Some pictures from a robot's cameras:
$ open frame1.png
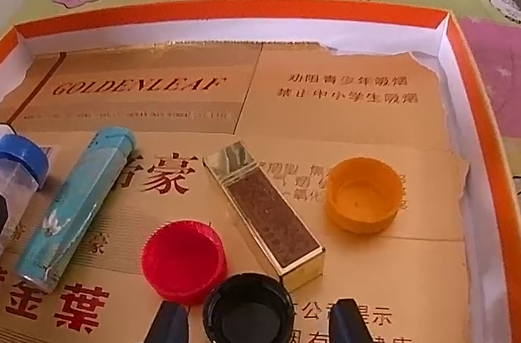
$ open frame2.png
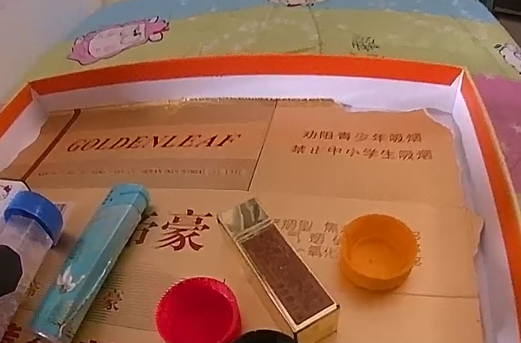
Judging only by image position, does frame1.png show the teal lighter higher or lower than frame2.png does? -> higher
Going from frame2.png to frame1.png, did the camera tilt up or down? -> down
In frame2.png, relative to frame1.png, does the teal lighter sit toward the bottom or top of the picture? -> bottom
